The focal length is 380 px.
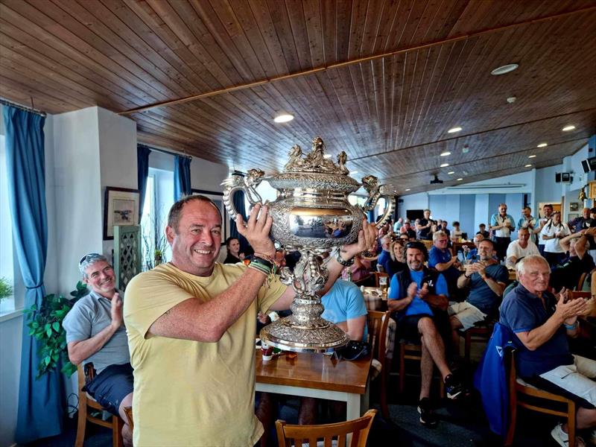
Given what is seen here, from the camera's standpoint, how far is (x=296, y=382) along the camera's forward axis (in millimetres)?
2158

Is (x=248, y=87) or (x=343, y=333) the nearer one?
(x=343, y=333)

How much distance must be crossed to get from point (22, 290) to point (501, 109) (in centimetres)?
596

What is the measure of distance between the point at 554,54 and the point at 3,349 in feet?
17.5

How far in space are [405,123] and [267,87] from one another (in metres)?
2.71

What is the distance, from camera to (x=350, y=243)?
1.07 meters

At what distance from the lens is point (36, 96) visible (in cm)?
277

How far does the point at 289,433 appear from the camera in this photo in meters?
1.45

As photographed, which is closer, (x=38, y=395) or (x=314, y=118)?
(x=38, y=395)

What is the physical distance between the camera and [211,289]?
1322 millimetres

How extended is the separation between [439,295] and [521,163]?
40.5ft

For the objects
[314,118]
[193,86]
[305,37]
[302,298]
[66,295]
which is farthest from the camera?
[314,118]

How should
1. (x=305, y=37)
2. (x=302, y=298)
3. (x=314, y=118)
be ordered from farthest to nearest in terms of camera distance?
1. (x=314, y=118)
2. (x=305, y=37)
3. (x=302, y=298)

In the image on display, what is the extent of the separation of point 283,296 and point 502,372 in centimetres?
199

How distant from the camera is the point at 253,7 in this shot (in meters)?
1.91

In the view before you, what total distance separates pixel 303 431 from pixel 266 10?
1.95m

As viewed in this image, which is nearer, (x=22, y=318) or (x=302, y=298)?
(x=302, y=298)

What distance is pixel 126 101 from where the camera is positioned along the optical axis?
3072mm

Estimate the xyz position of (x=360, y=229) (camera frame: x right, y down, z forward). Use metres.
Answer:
(0.17, 0.02, 1.04)

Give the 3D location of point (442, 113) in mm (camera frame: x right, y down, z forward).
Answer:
(1867, -1423, 4953)

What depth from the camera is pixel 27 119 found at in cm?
294

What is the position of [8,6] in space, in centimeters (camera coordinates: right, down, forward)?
(-125, -94, 166)

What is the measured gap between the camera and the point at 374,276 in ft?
18.1
